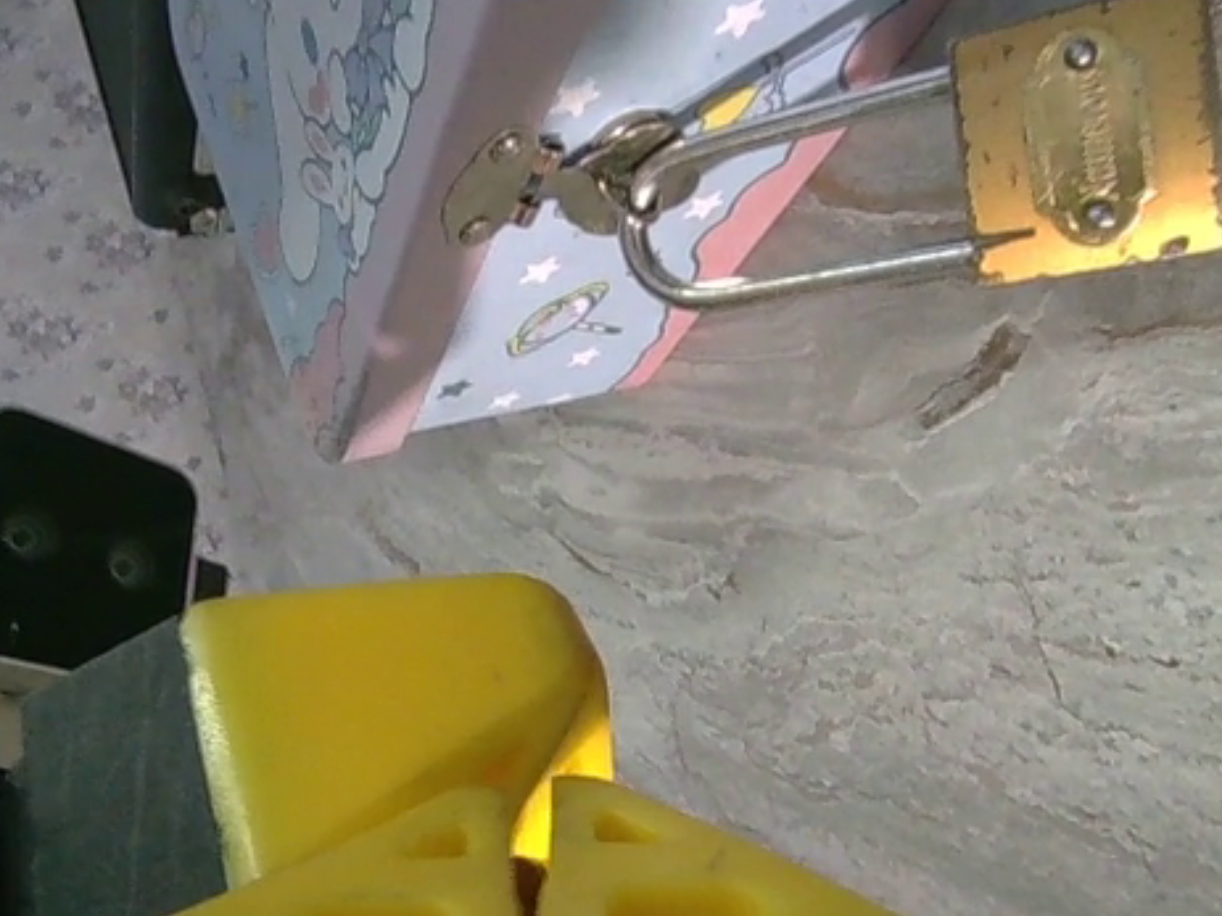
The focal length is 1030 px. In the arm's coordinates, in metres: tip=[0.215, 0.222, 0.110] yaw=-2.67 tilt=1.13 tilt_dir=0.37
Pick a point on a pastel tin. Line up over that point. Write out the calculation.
Pastel tin: at (457, 77)
Spot straight below the gripper: (1187, 603)
Gap right in the picture ≈ -0.058 m
Gap up in the picture ≈ 0.063 m
Picture right, in the arm's axes = (cos(yaw), sin(yaw)) = (cos(-2.67), sin(-2.67)) = (-0.891, -0.454)
Picture up, in the arm's axes = (-sin(yaw), cos(yaw)) = (0.454, -0.891)
Move = gap right * picture right + gap up * picture up = -0.058 * (-0.891, -0.454) + 0.063 * (0.454, -0.891) = (0.080, -0.030) m
New position = tip + move = (0.215, 0.222) + (0.080, -0.030) = (0.295, 0.192) m
Distance to move = sqrt(0.080^2 + (-0.030)^2) = 0.085 m
Already lined up (within 0.02 m)? 0.085 >= 0.02, so no
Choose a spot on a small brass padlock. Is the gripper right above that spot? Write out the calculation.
Small brass padlock: at (1078, 130)
Spot straight below the gripper: (1187, 603)
Gap right in the picture ≈ -0.013 m
Gap up in the picture ≈ 0.057 m
Picture right, in the arm's axes = (cos(yaw), sin(yaw)) = (cos(-2.67), sin(-2.67)) = (-0.891, -0.454)
Picture up, in the arm's axes = (-sin(yaw), cos(yaw)) = (0.454, -0.891)
Move = gap right * picture right + gap up * picture up = -0.013 * (-0.891, -0.454) + 0.057 * (0.454, -0.891) = (0.037, -0.045) m
New position = tip + move = (0.215, 0.222) + (0.037, -0.045) = (0.252, 0.177) m
Distance to move = sqrt(0.037^2 + (-0.045)^2) = 0.058 m
Lined up (within 0.02 m)? 0.058 >= 0.02, so no
